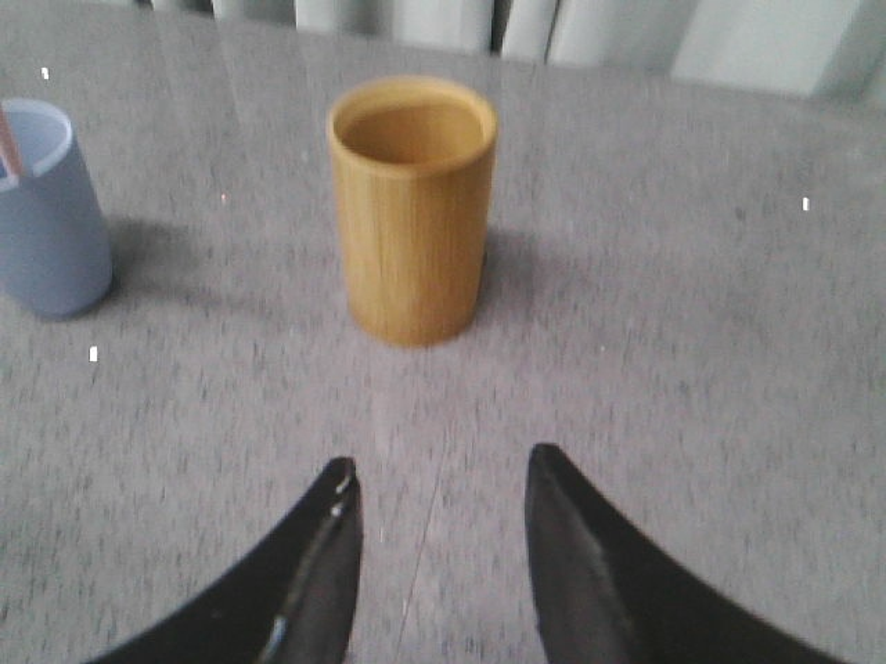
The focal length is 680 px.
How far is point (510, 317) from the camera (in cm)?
41.1
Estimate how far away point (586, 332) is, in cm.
40.4
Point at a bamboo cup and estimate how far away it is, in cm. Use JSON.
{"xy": [411, 208], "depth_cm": 29.8}
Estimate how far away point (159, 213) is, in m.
0.466
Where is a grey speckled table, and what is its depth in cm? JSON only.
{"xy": [692, 346], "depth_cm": 39.8}
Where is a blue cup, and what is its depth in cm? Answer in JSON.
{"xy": [49, 208], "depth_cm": 33.6}
